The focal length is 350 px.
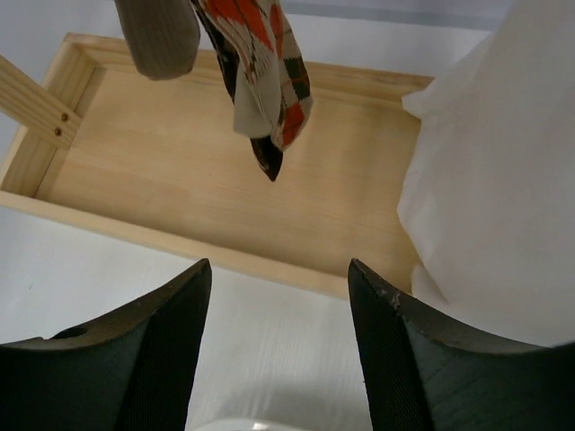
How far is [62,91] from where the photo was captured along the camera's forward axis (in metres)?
0.444

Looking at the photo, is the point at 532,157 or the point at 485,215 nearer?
the point at 532,157

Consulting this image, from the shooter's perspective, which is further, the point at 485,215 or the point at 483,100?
the point at 483,100

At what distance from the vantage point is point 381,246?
36.2 cm

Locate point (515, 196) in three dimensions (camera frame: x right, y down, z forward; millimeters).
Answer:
(142, -14, 217)

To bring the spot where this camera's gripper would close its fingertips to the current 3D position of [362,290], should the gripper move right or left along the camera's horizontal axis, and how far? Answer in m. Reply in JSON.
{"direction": "right", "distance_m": 0.031}

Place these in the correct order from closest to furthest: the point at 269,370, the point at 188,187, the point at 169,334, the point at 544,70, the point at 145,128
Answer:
the point at 169,334 < the point at 544,70 < the point at 269,370 < the point at 188,187 < the point at 145,128

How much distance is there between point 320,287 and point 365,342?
0.191 metres

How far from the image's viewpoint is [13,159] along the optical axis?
1.337 ft

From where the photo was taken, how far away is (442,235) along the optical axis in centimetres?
30.1

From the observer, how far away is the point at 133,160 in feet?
1.435

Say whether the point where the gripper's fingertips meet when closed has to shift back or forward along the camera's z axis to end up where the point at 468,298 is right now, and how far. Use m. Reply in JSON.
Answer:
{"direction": "forward", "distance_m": 0.090}

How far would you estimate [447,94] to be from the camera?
1.115 feet

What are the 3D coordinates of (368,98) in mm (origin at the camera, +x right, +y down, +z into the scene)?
(92, -136, 396)

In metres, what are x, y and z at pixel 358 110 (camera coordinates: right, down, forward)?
(0.082, -0.126, 0.410)

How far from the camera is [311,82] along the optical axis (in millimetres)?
399

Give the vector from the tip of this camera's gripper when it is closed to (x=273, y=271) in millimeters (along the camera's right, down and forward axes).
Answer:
(-9, 29, 175)

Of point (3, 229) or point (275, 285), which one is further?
point (3, 229)

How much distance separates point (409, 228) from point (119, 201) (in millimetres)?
333

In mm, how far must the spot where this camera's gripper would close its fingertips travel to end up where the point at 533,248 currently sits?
137

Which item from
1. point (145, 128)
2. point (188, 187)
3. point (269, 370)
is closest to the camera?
point (269, 370)

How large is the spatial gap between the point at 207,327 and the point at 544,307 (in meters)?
0.298

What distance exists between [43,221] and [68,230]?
40mm

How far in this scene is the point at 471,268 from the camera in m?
0.246

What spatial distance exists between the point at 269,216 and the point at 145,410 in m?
0.311

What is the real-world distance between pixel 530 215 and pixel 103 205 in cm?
42.7

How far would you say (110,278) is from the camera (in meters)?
0.400
